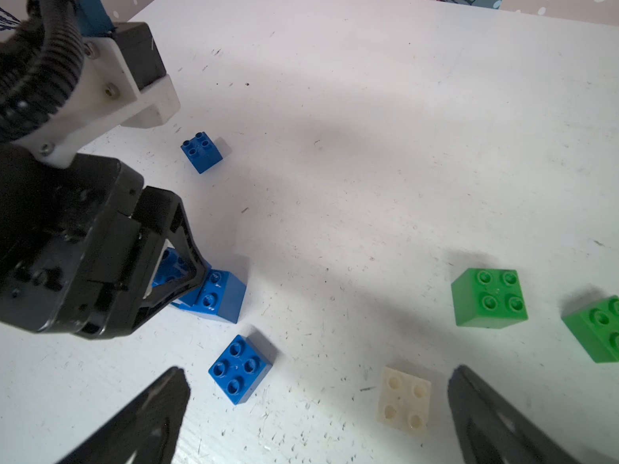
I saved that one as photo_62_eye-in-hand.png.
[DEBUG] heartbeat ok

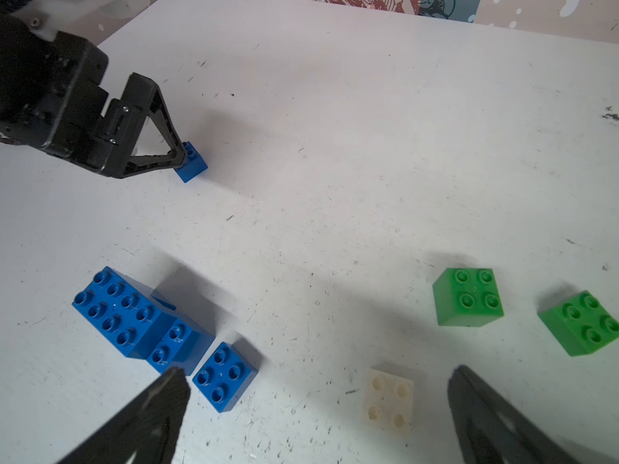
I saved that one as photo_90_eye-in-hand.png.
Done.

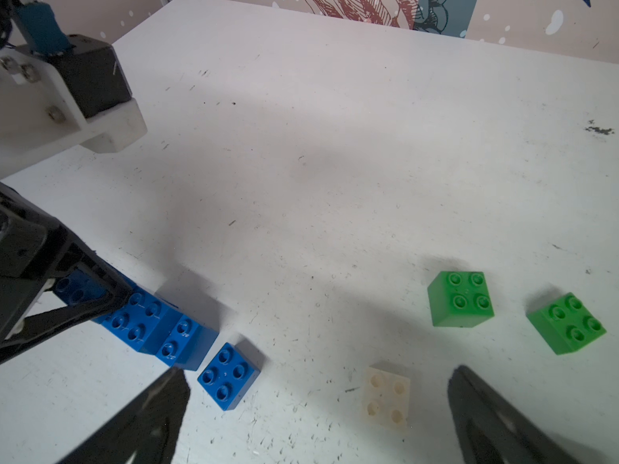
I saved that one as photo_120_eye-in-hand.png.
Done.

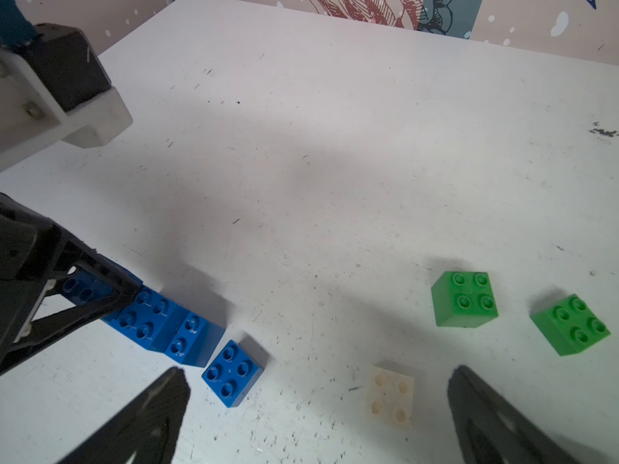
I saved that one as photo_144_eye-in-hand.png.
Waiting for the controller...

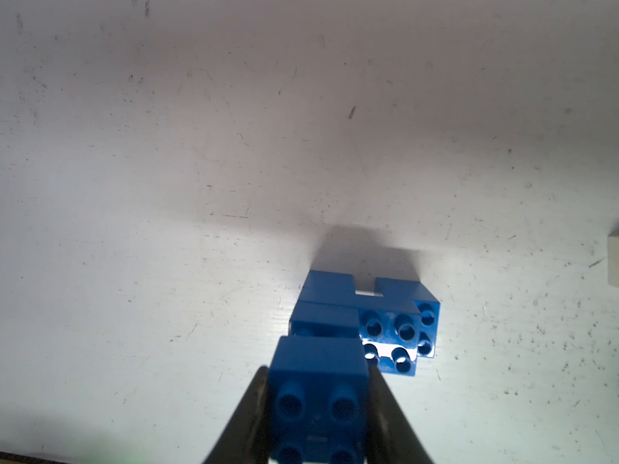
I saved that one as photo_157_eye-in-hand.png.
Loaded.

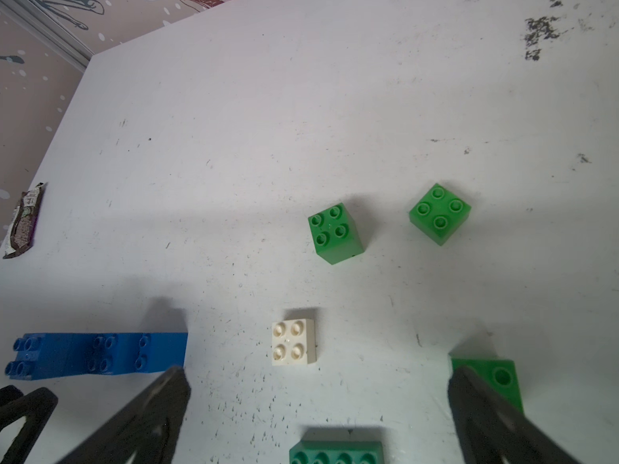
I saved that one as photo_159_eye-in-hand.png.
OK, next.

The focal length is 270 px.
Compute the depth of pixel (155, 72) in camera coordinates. The camera sees pixel (155, 72) at a depth of 49cm.
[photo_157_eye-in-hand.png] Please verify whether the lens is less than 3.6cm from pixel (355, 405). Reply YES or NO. NO
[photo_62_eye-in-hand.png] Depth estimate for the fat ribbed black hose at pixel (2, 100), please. Seen from the camera, the fat ribbed black hose at pixel (2, 100) lies at a depth of 8cm.
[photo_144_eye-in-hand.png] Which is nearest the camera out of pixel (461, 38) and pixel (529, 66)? Of pixel (461, 38) and pixel (529, 66), nearest the camera position is pixel (529, 66).
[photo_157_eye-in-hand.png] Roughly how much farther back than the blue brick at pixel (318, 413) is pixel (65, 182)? Seen from the camera, pixel (65, 182) lies further off than the blue brick at pixel (318, 413) by about 12cm.
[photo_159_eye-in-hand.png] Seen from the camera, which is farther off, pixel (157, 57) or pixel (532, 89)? Of the two, pixel (157, 57) and pixel (532, 89), the farther is pixel (157, 57).
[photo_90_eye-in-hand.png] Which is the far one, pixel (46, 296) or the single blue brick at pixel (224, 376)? Checking pixel (46, 296) against the single blue brick at pixel (224, 376), the farther from the camera turns out to be pixel (46, 296).
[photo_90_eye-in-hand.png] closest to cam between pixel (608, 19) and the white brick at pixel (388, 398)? Pixel (608, 19) and the white brick at pixel (388, 398) differ in depth, and the closer of them is the white brick at pixel (388, 398).
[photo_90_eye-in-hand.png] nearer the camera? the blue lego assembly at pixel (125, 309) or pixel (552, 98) Of the two, the blue lego assembly at pixel (125, 309) and pixel (552, 98), the one nearest the camera is the blue lego assembly at pixel (125, 309).
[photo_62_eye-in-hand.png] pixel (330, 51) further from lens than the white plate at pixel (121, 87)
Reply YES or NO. YES
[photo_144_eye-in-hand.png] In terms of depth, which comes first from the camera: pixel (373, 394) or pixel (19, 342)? Of pixel (373, 394) and pixel (19, 342), nearest the camera position is pixel (19, 342).
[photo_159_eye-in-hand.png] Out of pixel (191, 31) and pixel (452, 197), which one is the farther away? Comparing pixel (191, 31) with pixel (452, 197), the object at greater depth is pixel (191, 31).
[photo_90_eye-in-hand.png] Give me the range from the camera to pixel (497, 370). The distance between the lens and pixel (497, 370) is 19cm.
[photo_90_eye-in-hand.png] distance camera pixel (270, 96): From where the picture was taken, pixel (270, 96) is about 37cm away.
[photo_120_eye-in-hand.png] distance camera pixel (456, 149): Seen from the camera, pixel (456, 149) lies at a depth of 31cm.
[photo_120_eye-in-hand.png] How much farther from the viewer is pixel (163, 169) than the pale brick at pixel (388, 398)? Relative to the pale brick at pixel (388, 398), pixel (163, 169) is further back by 15cm.
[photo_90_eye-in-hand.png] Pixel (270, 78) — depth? The range from the camera to pixel (270, 78) is 39cm.
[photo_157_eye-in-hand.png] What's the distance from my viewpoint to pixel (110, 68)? Pixel (110, 68) appears at a camera distance of 19cm.
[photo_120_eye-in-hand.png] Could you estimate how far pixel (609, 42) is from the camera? The depth of pixel (609, 42) is 36cm.
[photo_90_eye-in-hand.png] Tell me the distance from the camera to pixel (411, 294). The scene depth at pixel (411, 294) is 23cm.
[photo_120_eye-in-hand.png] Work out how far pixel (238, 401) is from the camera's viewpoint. The camera sees pixel (238, 401) at a depth of 21cm.
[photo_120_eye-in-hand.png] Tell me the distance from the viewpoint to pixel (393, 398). Pixel (393, 398) is at a depth of 18cm.
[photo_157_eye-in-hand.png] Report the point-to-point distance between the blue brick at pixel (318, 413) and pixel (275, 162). From the blue brick at pixel (318, 413) to pixel (275, 162) it is 15cm.
